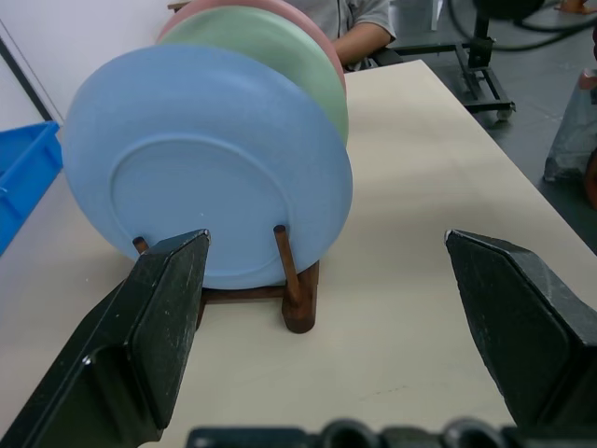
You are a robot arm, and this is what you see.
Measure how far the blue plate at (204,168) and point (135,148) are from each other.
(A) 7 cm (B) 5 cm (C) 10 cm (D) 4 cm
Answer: D
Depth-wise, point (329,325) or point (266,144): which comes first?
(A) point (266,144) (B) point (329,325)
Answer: A
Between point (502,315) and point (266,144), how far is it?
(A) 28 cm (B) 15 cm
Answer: B
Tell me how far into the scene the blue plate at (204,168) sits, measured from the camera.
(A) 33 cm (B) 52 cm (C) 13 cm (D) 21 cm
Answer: D
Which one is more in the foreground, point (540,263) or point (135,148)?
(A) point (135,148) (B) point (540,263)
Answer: B
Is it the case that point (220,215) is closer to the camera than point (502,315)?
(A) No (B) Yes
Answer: A
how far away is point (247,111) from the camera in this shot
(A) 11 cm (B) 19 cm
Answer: B
